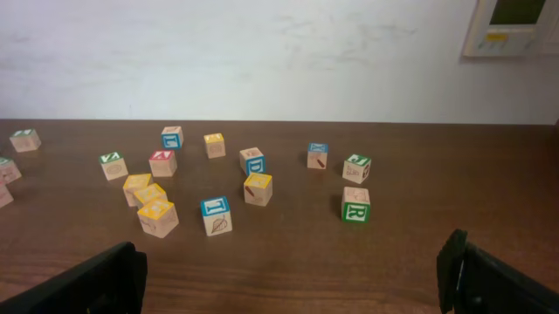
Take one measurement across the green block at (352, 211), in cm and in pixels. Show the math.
True size ≈ 3.1 cm
Edge pixels: (343, 211), (369, 213)
Apparent size = √((369 − 343)² + (213 − 211)²) = 26 px
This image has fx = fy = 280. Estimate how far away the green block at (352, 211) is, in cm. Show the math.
Distance = focal length × true size ÷ apparent size = 280 × 3.1 ÷ 26 = 33.4 cm
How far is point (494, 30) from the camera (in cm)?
52.0
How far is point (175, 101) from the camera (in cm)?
61.7
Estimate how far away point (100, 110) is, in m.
0.633
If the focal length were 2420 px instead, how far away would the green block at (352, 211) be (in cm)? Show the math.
Distance = focal length × true size ÷ apparent size = 2420 × 3.1 ÷ 26 = 288.5 cm
